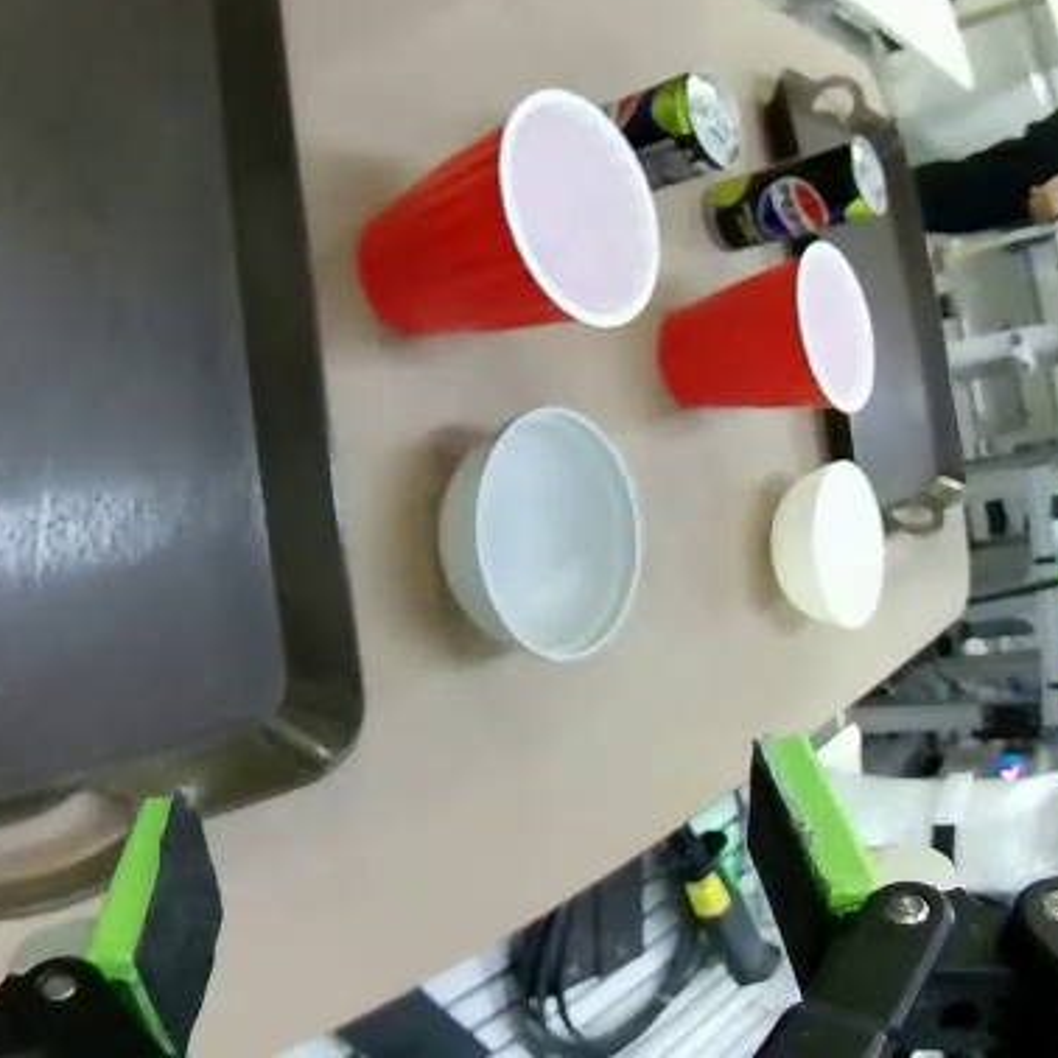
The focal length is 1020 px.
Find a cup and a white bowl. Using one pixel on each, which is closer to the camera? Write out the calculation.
Cup: pixel (544, 183), depth: about 42.8 cm
White bowl: pixel (535, 510), depth: about 48.7 cm
Compare the depths: 42.8 < 48.7
Closer: cup
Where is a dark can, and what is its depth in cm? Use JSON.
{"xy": [829, 188], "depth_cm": 61.5}
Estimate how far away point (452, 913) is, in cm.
42.5
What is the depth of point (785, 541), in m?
0.650
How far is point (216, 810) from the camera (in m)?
0.333
